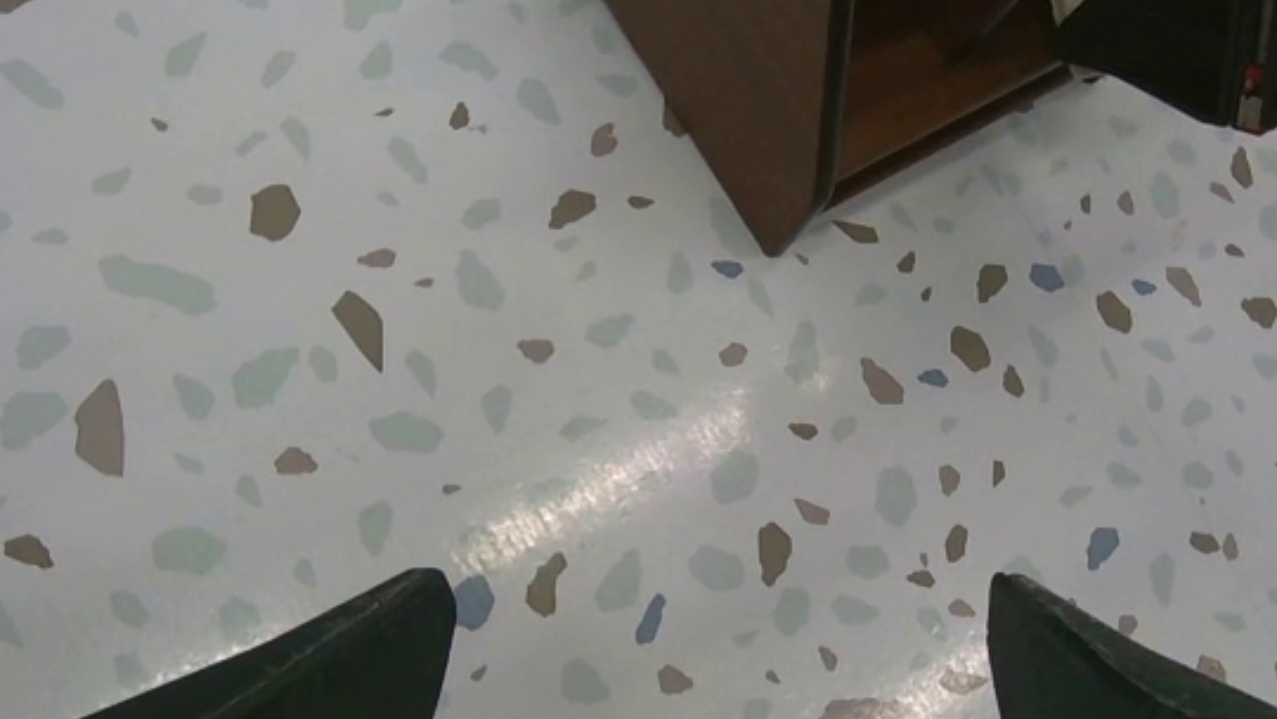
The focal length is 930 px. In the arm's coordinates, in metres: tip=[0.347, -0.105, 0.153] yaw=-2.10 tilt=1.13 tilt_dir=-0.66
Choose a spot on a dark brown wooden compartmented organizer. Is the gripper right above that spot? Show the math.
Dark brown wooden compartmented organizer: pixel (833, 20)
Where the gripper would land: (607, 641)
Gap right in the image ≈ 0.040 m
Gap up in the image ≈ 0.154 m
Image right, in the arm's axes = (cos(yaw), sin(yaw)) = (cos(-2.10), sin(-2.10)) = (-0.505, -0.863)
Image up, in the arm's axes = (-sin(yaw), cos(yaw)) = (0.863, -0.505)
Move = gap right × image right + gap up × image up = 0.040 × (-0.505, -0.863) + 0.154 × (0.863, -0.505) = (0.113, -0.112) m
New position = tip + move = (0.347, -0.105) + (0.113, -0.112) = (0.460, -0.217) m
Length of the move = √(0.113² + (-0.112)²) = 0.159 m
Lined up (within 0.02 m)? 0.159 ≥ 0.02, so no
